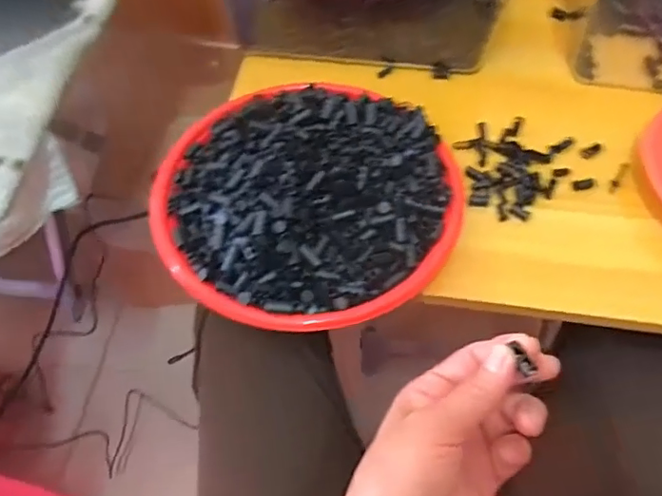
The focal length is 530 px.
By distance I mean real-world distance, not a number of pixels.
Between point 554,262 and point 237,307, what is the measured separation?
25.5cm

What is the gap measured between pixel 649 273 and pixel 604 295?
41mm

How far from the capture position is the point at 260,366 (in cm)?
50.9

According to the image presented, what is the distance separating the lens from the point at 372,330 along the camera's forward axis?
2.799 ft

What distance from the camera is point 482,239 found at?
0.43 m

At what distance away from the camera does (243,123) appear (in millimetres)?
438

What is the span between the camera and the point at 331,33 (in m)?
0.52

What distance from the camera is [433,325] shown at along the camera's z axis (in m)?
0.85

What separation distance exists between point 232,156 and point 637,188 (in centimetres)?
34.0

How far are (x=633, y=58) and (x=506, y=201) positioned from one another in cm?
23.2

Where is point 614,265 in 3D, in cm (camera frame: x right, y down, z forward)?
(22.9, 1.4, 43.1)

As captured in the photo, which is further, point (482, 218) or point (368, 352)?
point (368, 352)

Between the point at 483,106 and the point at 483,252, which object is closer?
the point at 483,252

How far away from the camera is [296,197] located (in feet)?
1.32

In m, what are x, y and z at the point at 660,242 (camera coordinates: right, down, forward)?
(0.265, -0.004, 0.430)

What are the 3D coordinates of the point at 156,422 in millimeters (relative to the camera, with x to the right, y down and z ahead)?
(-288, 288, 882)

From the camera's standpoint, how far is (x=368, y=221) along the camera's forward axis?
1.336 feet

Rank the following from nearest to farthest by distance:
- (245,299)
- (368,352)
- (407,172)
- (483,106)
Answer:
(245,299), (407,172), (483,106), (368,352)

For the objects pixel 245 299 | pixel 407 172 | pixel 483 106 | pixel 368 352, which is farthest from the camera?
pixel 368 352

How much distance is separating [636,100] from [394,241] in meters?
0.29

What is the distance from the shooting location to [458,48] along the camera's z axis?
490mm

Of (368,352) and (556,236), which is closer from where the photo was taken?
(556,236)

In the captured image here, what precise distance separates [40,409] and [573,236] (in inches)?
31.26
